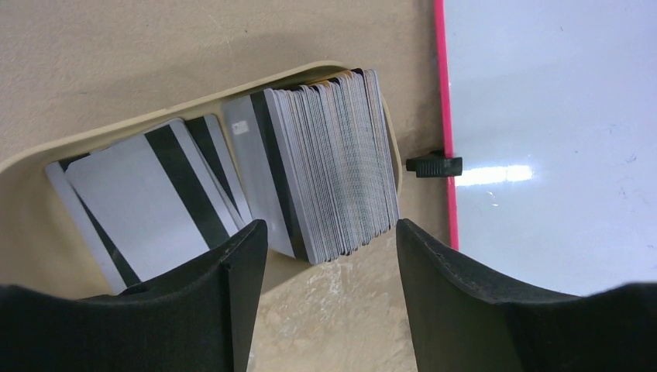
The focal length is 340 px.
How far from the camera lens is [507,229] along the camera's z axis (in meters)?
0.246

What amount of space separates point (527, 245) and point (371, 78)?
17.4 cm

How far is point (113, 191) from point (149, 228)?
2.5 centimetres

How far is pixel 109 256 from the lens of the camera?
0.171 meters

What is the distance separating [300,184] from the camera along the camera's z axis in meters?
0.157

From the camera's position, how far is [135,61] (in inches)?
6.53

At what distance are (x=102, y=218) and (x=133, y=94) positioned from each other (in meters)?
0.064

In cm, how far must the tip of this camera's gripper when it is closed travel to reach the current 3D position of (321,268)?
9.5

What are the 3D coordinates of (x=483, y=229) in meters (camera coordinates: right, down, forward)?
(0.111, 0.028, 0.250)

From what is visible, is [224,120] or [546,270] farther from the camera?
[546,270]

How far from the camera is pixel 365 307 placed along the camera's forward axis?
0.854ft

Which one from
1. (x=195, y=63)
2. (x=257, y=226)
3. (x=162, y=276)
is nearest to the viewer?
(x=162, y=276)

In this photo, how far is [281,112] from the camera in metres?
0.148

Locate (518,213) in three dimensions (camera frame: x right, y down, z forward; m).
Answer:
(0.133, 0.016, 0.243)

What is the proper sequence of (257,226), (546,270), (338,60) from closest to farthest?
(257,226), (338,60), (546,270)

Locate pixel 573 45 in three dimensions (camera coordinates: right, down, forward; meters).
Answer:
(0.155, -0.095, 0.216)

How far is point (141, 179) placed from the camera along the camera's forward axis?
6.67 inches

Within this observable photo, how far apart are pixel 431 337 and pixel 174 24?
0.606 feet

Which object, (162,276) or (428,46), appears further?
(428,46)

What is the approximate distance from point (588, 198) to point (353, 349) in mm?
202

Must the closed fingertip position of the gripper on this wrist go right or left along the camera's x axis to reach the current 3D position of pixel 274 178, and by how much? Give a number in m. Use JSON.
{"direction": "left", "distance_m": 0.028}

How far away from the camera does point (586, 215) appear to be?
23.2cm

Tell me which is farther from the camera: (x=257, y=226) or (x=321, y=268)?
(x=321, y=268)

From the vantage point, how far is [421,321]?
0.346 feet

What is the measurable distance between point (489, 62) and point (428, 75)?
43 millimetres

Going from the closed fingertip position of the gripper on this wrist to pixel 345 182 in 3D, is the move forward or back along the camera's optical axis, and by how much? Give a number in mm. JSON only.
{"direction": "forward", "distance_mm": 19}

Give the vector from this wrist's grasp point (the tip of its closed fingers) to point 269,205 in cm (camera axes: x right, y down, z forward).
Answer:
(-3.4, -0.8, 3.3)
